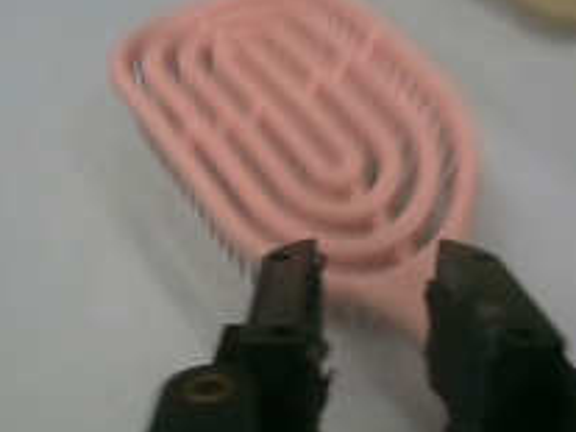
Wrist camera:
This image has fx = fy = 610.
### I want to know how far the point at (329, 335) is from the camera.
0.159 meters

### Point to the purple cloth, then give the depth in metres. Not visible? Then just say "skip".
skip

